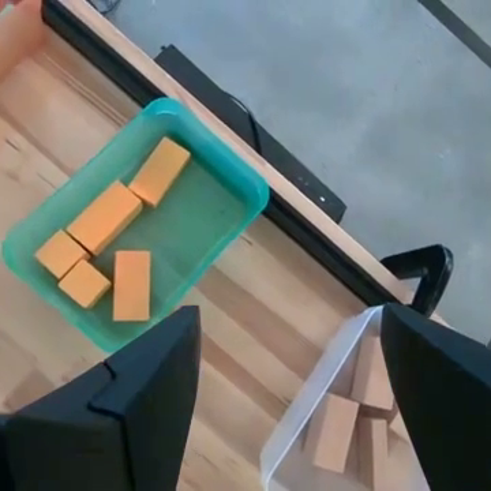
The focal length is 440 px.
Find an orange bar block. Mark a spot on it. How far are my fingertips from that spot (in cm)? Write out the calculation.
Where the fingertips would meet: at (296, 322), depth ≈ 10.9 cm
Orange bar block: at (131, 295), depth ≈ 38.7 cm
Ahead = object depth - fingertip depth = 38.7 - 10.9 = 27.8 cm
Right of the fingertips ≈ -11.7 cm
Down from the fingertips ≈ 2.4 cm
Total distance = √(ahead² + right² + down²) = √(27.8² + (-11.7)² + 2.4²) = 30.3 cm
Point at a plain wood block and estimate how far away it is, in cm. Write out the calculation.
Position in the image: (332, 423)
Edges: (322, 467), (338, 397)
Apparent size = √((338 - 322)² + (467 - 397)²) = 72 px
True size ≈ 6.1 cm
Distance from the camera = focal length × true size / apparent size = 440 × 6.1 / 72 = 37.3 cm
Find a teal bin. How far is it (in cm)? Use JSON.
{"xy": [216, 197], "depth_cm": 42.9}
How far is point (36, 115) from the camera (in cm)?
41.0
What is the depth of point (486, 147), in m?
1.678
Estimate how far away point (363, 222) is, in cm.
150.7
